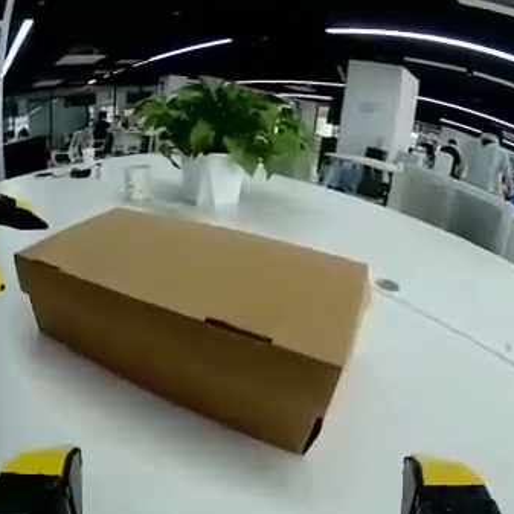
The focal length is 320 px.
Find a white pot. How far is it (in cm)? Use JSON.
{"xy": [212, 176], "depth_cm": 66.8}
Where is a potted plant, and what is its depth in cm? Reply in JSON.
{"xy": [229, 127], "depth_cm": 59.8}
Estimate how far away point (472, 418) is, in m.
0.24
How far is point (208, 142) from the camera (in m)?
0.54
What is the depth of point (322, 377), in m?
0.17
